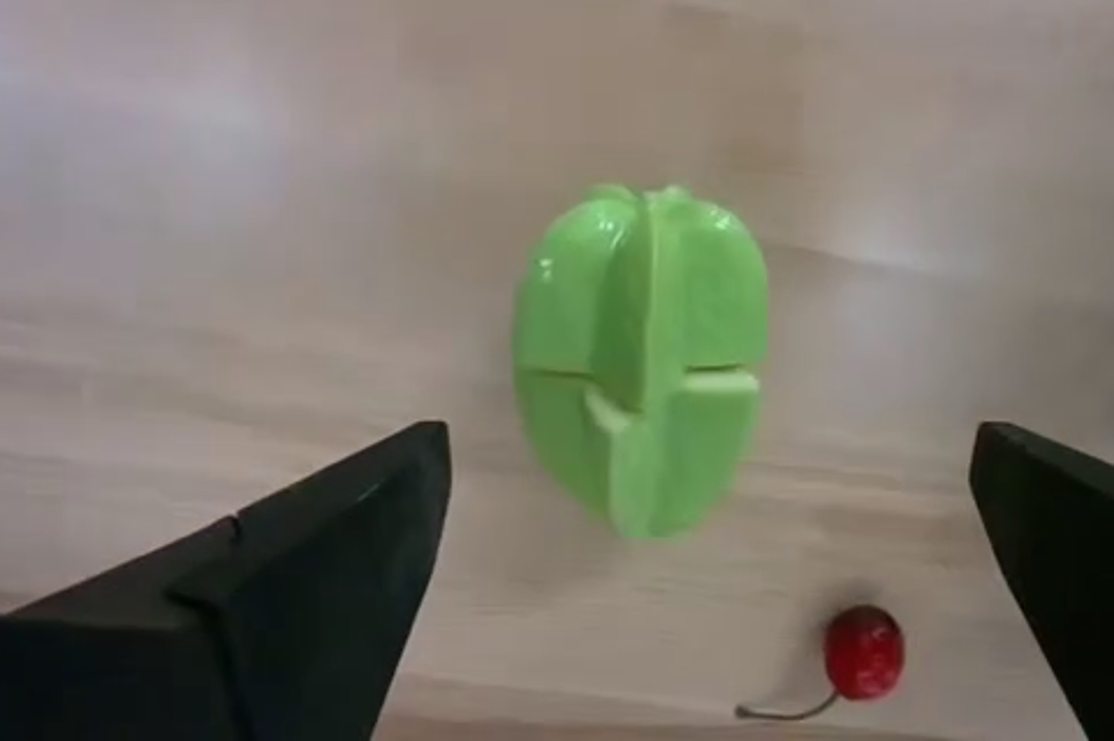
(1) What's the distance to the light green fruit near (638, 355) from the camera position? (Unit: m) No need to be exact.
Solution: About 0.14m.
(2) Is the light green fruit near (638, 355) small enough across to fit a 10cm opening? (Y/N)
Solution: Y.
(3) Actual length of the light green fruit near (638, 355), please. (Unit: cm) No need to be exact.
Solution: About 7cm.
